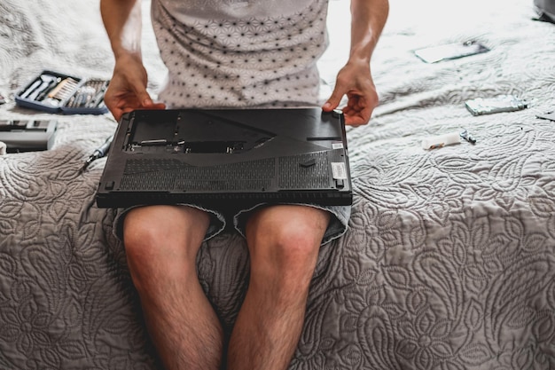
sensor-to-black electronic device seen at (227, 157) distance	135 centimeters
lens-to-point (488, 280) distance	136 centimeters
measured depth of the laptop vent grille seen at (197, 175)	133 centimeters
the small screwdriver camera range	151 centimeters
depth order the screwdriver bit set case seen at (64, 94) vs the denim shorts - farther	the screwdriver bit set case
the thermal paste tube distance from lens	151 centimeters
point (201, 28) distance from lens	148 centimeters
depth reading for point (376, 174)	147 centimeters
